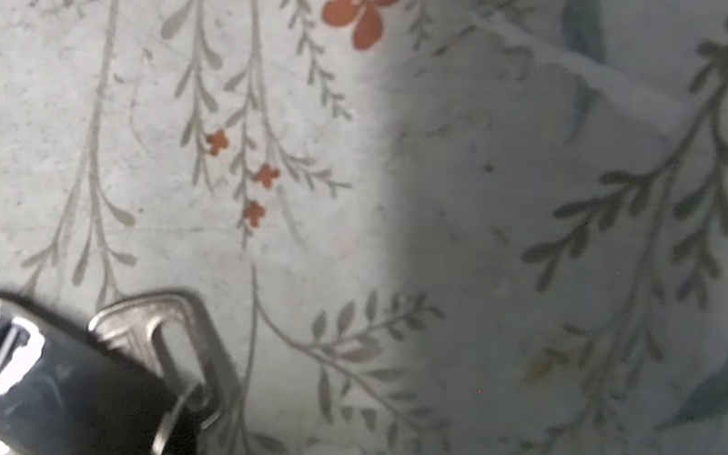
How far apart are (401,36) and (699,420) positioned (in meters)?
0.09

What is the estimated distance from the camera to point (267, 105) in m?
0.10

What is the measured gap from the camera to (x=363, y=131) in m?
0.11

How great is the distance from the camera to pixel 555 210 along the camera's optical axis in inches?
4.87

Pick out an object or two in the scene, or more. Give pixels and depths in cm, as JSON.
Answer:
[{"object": "silvery key", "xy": [164, 334], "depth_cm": 10.4}, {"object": "shiny black oval fob", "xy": [48, 391], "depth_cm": 9.6}]

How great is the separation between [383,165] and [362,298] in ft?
0.07

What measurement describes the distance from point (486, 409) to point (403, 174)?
4.5 cm

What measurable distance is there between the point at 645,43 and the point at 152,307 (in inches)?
3.65

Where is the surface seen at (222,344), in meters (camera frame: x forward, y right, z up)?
(0.109, -0.025, -0.019)

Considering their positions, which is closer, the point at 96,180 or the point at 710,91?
the point at 96,180

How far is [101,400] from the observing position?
3.93 inches

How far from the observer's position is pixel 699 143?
5.10 inches

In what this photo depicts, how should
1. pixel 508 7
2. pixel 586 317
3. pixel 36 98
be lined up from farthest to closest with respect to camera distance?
pixel 586 317
pixel 508 7
pixel 36 98

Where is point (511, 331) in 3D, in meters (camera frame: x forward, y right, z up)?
(0.127, 0.023, -0.016)

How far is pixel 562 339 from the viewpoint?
131 millimetres

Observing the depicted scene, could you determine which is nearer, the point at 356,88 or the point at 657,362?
the point at 356,88

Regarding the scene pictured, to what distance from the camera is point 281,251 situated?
0.11 metres

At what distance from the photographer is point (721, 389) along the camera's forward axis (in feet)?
0.48
